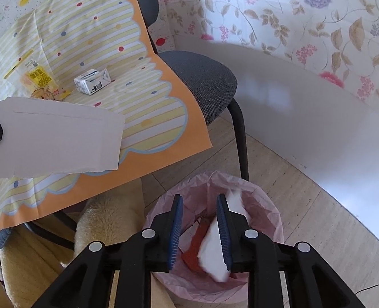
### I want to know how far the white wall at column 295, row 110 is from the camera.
19.4 inches

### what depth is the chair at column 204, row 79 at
10.3 inches

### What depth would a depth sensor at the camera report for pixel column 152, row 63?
14.7 inches

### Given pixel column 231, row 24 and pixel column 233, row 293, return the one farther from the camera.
pixel column 231, row 24

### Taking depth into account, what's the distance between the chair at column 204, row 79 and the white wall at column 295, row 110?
15.8 inches

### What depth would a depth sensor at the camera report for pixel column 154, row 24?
26.7 inches

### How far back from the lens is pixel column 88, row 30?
13.2 inches

